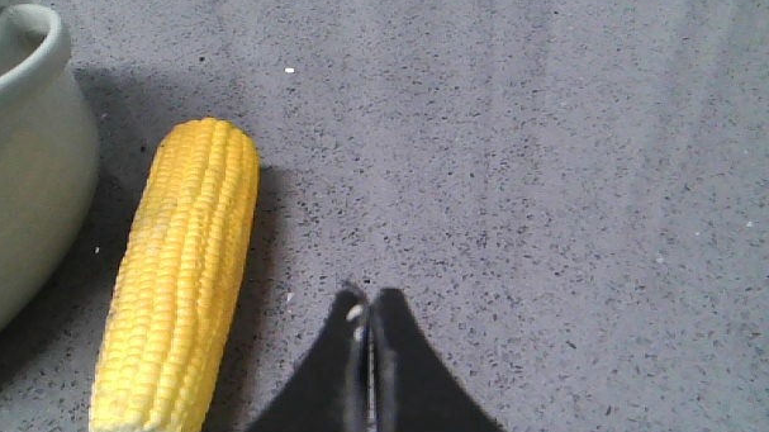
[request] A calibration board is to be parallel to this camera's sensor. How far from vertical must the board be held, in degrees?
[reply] 47°
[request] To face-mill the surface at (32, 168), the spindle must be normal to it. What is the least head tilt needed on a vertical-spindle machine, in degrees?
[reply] 89°
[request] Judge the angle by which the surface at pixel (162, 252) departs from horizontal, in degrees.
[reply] 5°
